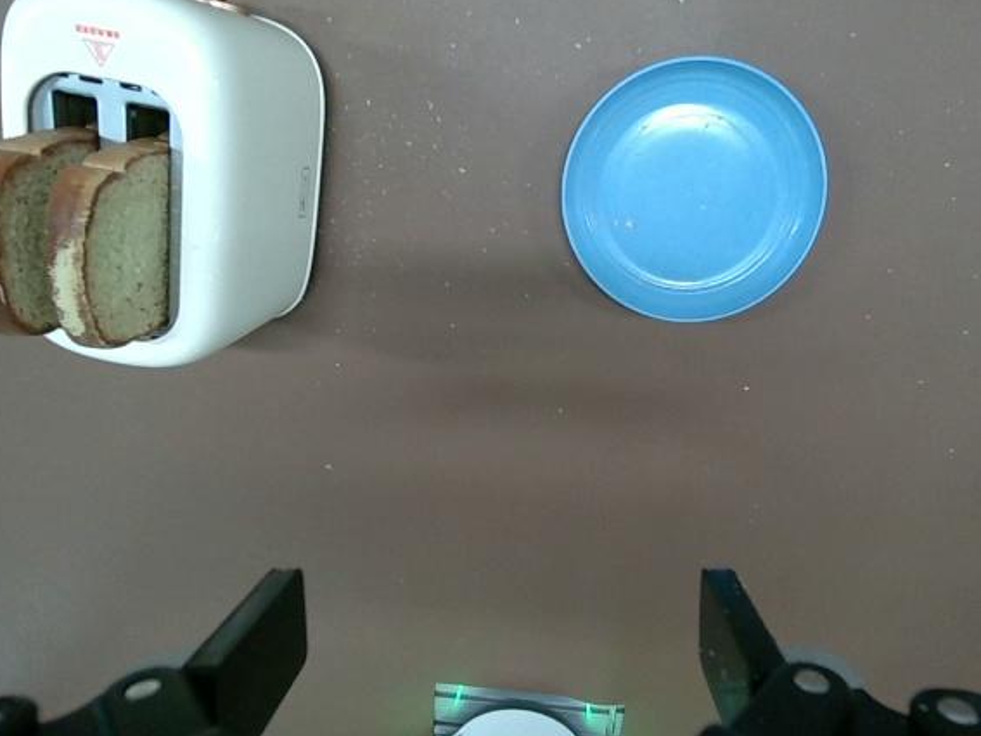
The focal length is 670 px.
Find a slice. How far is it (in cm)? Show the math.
Location: (109, 201)
Edges: (109, 149), (109, 345)
Size in pixels = 345 - 149 = 196 px
True size ~ 10.2 cm
Depth = focal length * true size / size in pixels = 670 * 10.2 / 196 = 34.9 cm
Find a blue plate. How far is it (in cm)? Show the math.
Location: (692, 200)
Edges: (563, 189), (826, 189)
Size in pixels = 826 - 563 = 263 px
True size ~ 19.7 cm
Depth = focal length * true size / size in pixels = 670 * 19.7 / 263 = 50.2 cm
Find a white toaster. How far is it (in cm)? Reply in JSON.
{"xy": [139, 61], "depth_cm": 36.0}
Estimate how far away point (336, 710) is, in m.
0.698
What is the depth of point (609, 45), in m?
0.498
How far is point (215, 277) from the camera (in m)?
0.402
